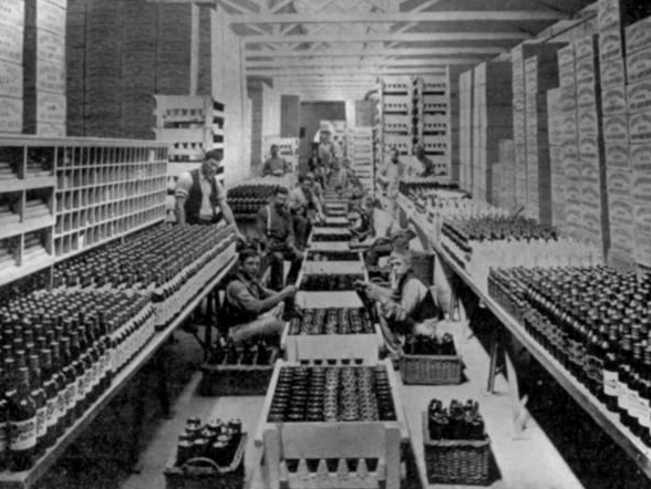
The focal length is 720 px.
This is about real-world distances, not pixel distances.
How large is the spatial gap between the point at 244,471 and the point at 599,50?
4702 millimetres

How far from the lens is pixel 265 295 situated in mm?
7327

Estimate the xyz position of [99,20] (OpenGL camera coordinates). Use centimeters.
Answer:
(-339, 336, -1081)

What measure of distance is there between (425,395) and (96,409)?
3212 mm

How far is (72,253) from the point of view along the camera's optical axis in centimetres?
587

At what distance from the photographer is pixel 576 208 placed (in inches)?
285

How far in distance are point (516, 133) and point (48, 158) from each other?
21.6ft

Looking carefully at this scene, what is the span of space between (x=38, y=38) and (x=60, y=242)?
5.31ft

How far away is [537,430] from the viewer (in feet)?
17.3

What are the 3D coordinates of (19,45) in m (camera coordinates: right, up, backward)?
(-2.17, 1.41, -5.13)

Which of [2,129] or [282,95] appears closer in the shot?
[2,129]

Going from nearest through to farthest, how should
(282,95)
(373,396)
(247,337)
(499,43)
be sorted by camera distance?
(373,396) < (247,337) < (499,43) < (282,95)

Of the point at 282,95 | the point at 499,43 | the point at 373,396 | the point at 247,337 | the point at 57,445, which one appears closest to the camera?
the point at 57,445

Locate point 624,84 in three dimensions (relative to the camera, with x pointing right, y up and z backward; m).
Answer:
(2.43, 1.30, -5.81)

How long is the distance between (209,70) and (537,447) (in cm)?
821

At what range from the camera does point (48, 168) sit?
5370mm

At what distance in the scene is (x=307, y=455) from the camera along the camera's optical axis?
3.64 meters

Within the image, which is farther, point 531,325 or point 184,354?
point 184,354

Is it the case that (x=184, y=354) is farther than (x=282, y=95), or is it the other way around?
(x=282, y=95)

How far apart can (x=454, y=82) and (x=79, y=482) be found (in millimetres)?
12752

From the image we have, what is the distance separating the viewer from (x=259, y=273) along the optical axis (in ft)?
29.8

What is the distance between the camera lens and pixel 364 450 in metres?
3.62

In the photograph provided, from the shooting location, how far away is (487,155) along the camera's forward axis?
12.4 m
